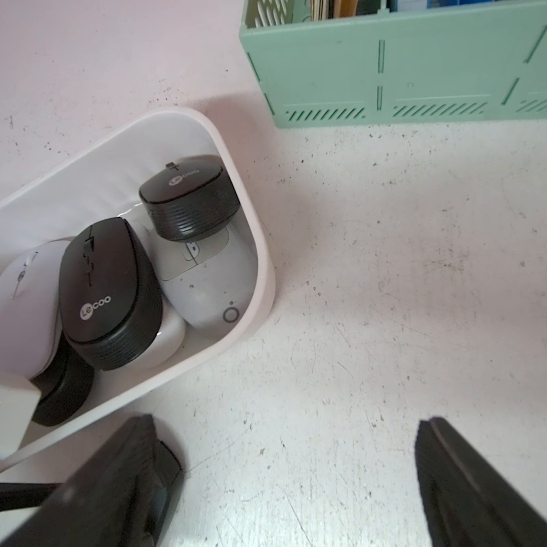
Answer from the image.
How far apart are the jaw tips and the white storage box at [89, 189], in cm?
About 25.2 centimetres.
